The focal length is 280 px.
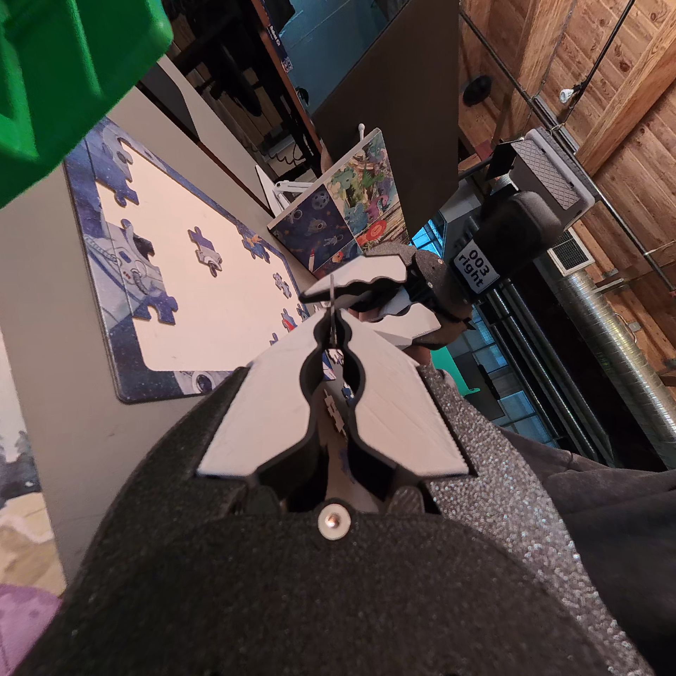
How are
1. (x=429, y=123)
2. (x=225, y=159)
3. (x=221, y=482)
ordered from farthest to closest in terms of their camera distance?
(x=429, y=123) > (x=225, y=159) > (x=221, y=482)

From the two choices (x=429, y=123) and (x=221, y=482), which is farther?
(x=429, y=123)

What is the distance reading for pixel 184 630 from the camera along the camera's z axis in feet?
0.130

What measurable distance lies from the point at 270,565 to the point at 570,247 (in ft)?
14.252

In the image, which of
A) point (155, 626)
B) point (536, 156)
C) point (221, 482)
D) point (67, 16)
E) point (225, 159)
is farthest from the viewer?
point (536, 156)

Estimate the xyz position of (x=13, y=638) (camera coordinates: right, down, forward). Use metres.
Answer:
(-0.083, 0.077, 0.073)

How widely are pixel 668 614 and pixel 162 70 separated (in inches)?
29.35

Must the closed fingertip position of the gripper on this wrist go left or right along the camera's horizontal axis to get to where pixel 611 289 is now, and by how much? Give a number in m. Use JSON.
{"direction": "right", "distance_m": 3.223}

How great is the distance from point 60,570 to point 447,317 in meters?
0.242

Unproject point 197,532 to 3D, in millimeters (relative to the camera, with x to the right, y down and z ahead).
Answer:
(-25, 34, 50)

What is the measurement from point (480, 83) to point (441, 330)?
5.605m

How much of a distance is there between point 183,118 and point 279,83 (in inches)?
65.26

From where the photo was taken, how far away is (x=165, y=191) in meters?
0.233

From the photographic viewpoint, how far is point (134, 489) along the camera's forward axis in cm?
6.0

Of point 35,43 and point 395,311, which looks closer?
point 35,43

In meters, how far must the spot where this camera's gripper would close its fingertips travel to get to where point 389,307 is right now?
0.106

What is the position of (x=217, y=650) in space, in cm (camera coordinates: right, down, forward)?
(-1.6, 4.2, 3.8)

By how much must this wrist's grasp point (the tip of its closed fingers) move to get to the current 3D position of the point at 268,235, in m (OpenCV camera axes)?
(-0.107, -0.145, 0.285)

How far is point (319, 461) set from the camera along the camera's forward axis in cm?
25.5

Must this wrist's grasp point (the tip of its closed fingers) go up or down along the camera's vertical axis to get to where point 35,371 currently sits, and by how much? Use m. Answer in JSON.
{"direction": "down", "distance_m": 0.027}

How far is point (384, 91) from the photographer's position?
427mm

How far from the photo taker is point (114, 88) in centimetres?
8.2

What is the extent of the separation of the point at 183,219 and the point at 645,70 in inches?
135.04

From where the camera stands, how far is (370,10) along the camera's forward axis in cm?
339.4

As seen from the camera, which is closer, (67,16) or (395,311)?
(67,16)

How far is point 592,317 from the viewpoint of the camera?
326.8cm

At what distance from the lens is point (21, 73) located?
0.091 meters
